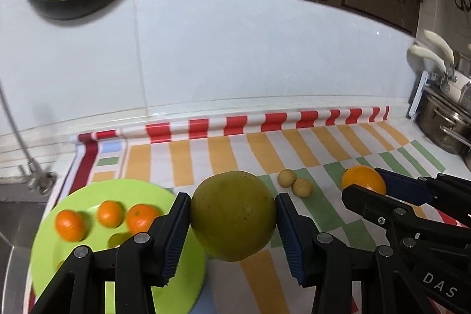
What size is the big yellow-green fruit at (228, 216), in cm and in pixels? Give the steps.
Physical size ≈ 4.5 cm
Endpoints: (194, 234), (271, 195)
Size in pixels = √((271 − 194)² + (234 − 195)²) = 86 px
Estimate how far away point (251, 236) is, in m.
0.096
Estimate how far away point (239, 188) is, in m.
0.104
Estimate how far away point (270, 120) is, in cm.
38.6
